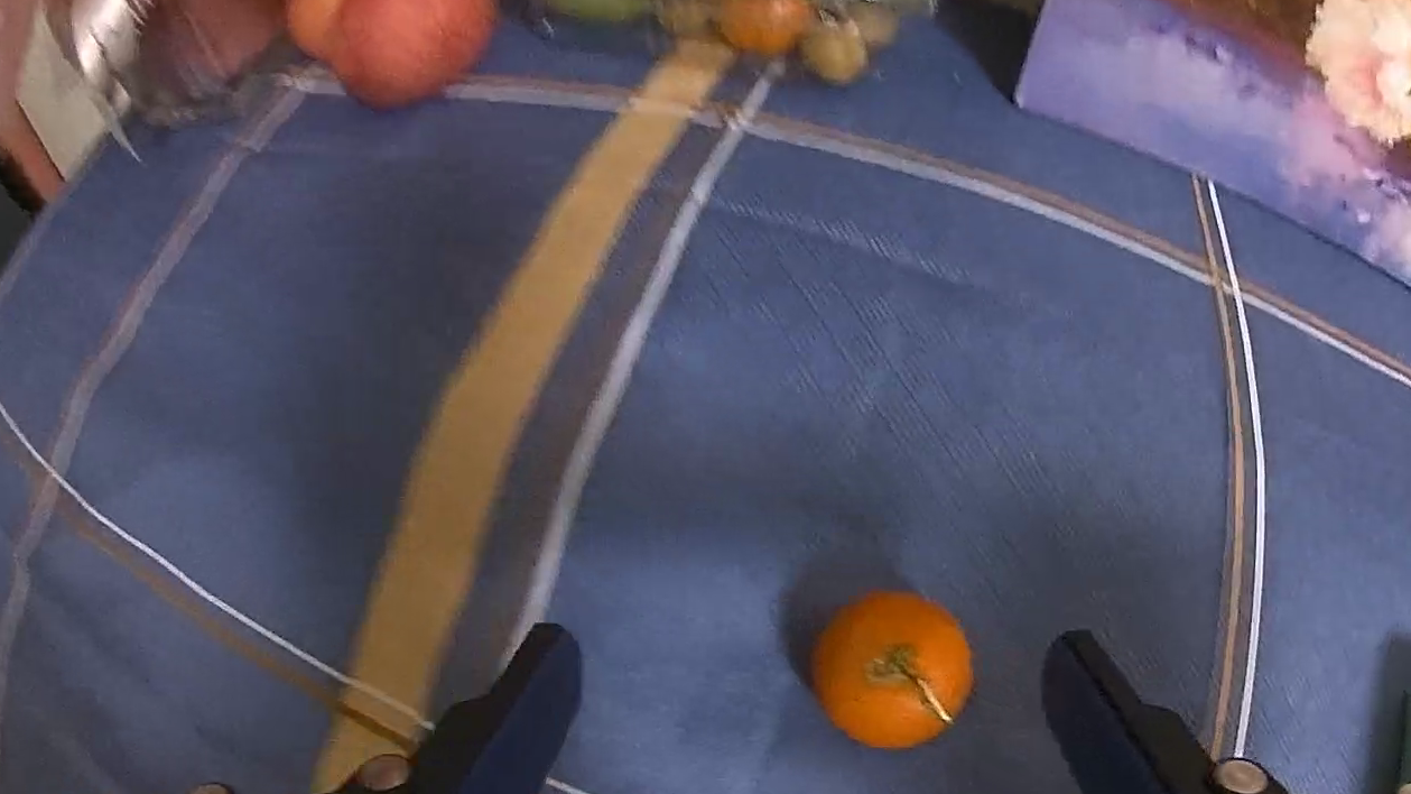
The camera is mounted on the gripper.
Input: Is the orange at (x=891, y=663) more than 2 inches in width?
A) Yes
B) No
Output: B
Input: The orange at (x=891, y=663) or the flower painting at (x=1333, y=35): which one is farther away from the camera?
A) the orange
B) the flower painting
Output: B
